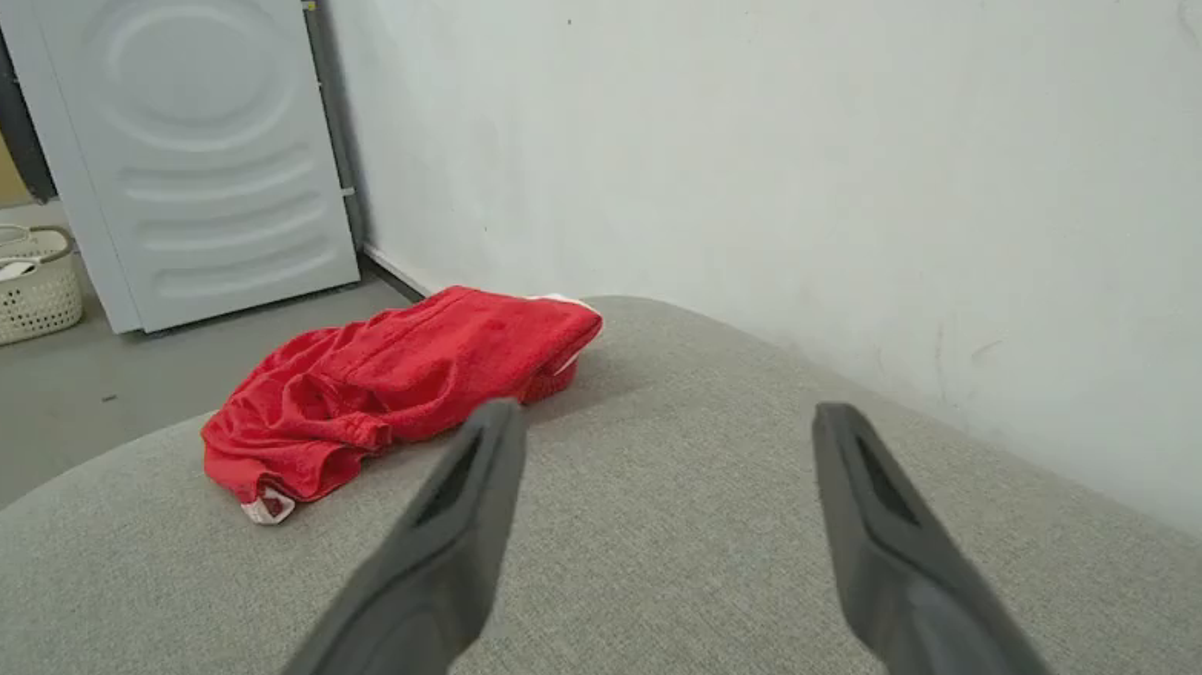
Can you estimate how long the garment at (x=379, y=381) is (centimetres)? 22.0
